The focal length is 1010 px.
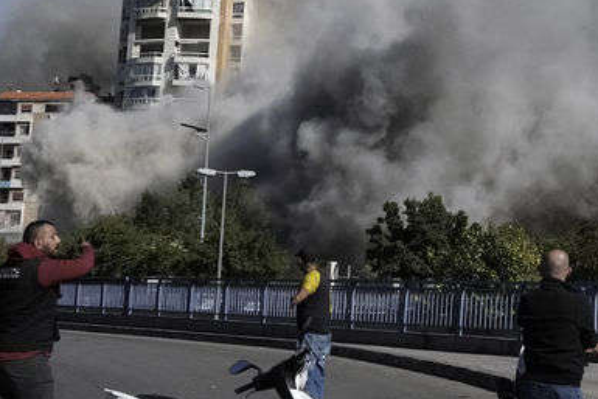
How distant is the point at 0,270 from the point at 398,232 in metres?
41.8

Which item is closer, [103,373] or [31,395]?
[31,395]

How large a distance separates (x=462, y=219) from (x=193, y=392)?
114 ft

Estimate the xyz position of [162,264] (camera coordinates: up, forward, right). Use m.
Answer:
(-3.05, 48.18, -6.36)

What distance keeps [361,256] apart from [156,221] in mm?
14526

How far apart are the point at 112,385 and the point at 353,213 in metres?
56.5

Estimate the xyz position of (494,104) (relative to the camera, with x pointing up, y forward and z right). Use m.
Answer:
(6.03, 63.24, 12.43)

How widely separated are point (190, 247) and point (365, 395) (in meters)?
38.3

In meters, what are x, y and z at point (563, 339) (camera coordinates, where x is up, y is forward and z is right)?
(-0.69, 4.90, 1.30)

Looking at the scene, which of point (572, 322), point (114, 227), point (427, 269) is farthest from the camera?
point (114, 227)

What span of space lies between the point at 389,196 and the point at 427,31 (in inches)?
439

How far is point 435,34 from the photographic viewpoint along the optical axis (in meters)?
64.8

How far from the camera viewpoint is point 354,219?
69.1m

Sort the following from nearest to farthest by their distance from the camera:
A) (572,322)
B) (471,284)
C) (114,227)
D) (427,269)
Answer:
1. (572,322)
2. (471,284)
3. (427,269)
4. (114,227)

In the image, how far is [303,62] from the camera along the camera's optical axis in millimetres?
79327

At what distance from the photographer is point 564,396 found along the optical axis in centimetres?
484

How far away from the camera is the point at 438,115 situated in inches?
2582

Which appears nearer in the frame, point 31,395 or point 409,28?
point 31,395

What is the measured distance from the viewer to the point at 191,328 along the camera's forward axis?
25978 millimetres

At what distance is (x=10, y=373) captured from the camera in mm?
5639

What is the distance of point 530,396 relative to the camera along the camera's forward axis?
494 centimetres

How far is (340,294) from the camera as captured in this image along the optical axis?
72.4ft
